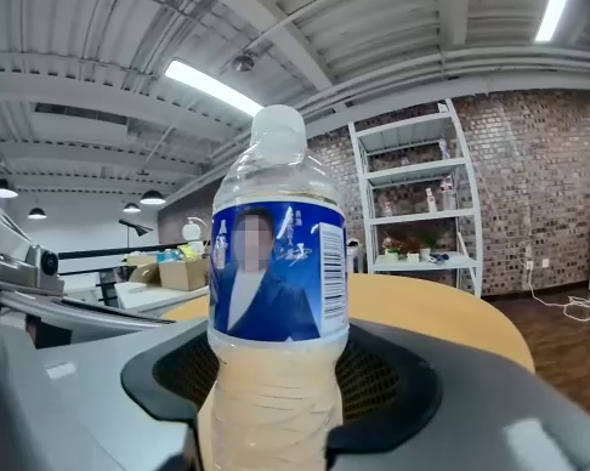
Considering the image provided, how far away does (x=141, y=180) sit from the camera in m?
4.349

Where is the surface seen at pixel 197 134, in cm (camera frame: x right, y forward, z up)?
(-150.6, 239.3, 160.3)

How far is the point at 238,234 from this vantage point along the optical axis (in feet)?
0.191

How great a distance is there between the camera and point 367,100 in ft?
6.944

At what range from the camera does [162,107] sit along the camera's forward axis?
1824 millimetres

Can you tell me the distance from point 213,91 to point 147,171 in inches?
123.37

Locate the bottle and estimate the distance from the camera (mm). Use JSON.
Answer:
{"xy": [276, 323], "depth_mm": 53}

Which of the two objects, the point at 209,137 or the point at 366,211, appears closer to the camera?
the point at 366,211

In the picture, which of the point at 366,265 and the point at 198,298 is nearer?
the point at 198,298

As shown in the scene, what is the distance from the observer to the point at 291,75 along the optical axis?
1.933 m

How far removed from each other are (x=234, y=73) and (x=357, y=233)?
258.0 cm

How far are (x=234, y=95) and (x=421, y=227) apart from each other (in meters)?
2.452

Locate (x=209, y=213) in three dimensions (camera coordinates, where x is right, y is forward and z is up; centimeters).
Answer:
(-205.9, 409.5, 54.2)

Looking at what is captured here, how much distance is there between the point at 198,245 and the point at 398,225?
2.150 m

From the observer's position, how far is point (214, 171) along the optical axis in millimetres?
3728

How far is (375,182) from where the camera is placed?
195.3 cm

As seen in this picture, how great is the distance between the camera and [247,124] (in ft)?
9.675
